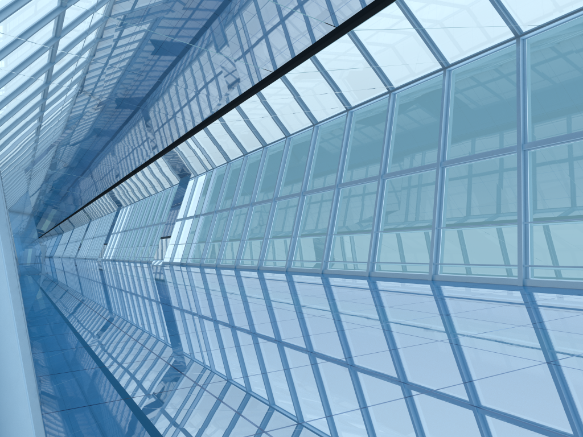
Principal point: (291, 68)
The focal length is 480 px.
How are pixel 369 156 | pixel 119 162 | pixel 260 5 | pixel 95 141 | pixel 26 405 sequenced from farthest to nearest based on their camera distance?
pixel 369 156 > pixel 119 162 > pixel 95 141 > pixel 260 5 > pixel 26 405

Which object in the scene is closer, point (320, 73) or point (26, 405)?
point (26, 405)

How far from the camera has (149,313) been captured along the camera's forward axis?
20.9 feet

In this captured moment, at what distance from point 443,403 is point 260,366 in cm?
140

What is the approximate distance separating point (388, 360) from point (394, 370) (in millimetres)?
268

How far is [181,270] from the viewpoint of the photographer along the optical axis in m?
17.5

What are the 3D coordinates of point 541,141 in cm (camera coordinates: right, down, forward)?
(430, 127, 831)

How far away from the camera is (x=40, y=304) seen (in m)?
8.24

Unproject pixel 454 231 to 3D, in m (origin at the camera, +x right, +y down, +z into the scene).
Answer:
(16.19, 16.24, 47.85)

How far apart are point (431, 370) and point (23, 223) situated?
21.6 metres

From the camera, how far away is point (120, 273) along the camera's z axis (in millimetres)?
17118

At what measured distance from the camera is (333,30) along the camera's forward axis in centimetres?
706

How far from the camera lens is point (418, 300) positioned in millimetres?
6406

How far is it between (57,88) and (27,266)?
1347cm

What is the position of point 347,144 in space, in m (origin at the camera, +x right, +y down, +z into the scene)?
(1.63, 2.24, 14.13)

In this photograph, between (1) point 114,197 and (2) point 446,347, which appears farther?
(1) point 114,197

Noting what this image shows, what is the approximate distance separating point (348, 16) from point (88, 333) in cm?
468

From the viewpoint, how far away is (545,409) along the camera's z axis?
2318 millimetres

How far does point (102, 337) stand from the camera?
479 centimetres

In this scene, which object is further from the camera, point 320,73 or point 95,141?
point 95,141

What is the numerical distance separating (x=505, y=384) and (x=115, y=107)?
33.0 feet

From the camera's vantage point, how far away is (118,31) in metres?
7.58

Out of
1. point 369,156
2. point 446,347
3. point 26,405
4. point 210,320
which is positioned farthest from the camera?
point 369,156
